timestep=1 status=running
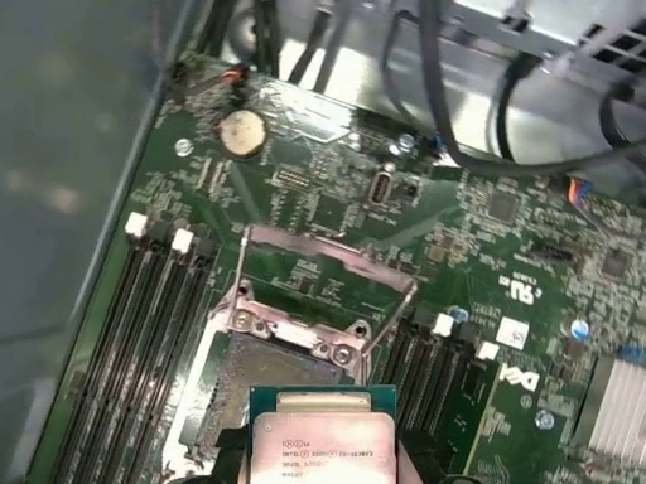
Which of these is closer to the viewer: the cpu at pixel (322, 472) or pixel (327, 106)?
the cpu at pixel (322, 472)
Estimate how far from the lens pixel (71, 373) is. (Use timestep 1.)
~21.4 cm
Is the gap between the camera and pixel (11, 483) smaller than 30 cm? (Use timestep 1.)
yes
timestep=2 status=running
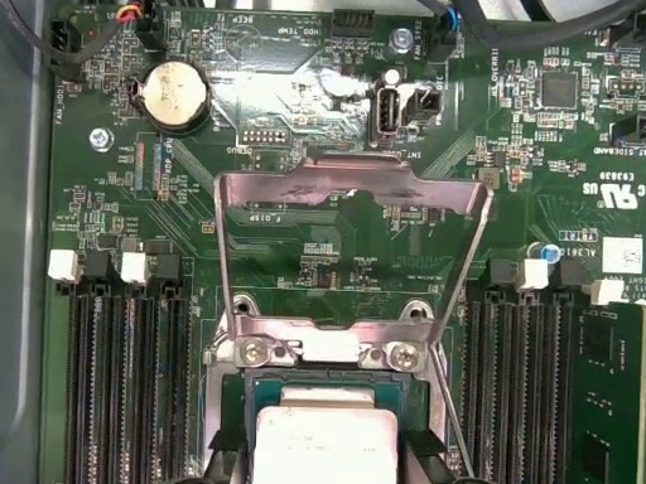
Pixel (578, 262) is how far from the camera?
~14.7 cm
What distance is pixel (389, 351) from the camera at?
~15.5 cm
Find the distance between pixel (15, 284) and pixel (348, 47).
~12.7 cm
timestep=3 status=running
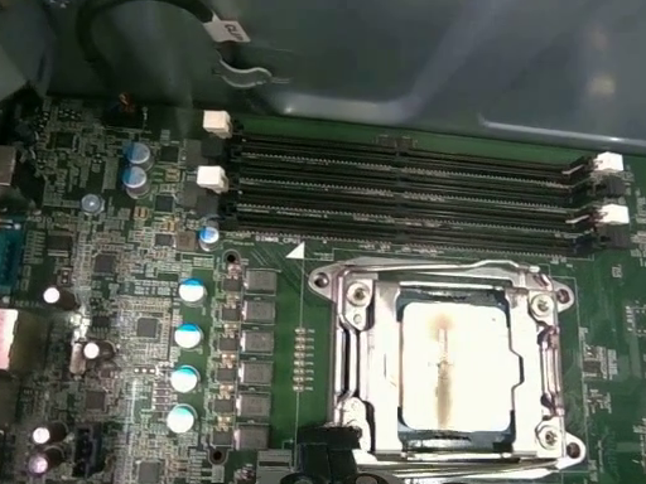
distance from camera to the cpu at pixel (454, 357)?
~17.6 cm
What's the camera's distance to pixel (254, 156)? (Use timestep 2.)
~16.1 cm
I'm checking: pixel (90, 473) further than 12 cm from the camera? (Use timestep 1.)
yes
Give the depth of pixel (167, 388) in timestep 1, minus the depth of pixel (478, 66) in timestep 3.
5.1 cm
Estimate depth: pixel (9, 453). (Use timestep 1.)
~20.2 cm
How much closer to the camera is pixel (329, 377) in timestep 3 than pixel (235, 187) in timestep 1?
5.3 cm
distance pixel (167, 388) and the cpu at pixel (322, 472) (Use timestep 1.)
~10.4 cm
